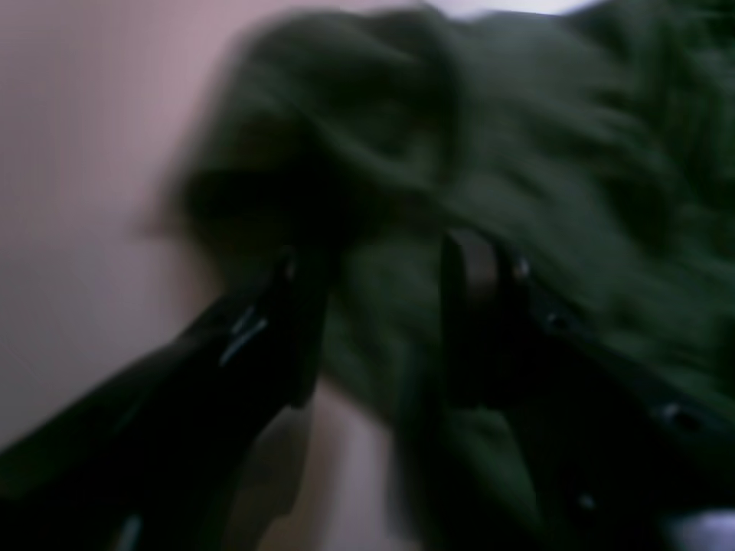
Measured from the camera, the closer of the surface at [469, 434] and the surface at [646, 47] is the surface at [469, 434].
Seen from the camera, the surface at [3, 389] lies at a depth of 11.1 cm.
The depth of the surface at [37, 406] is 11.2 cm.
The surface at [73, 232] lies at roughly 12.3 cm from the camera.
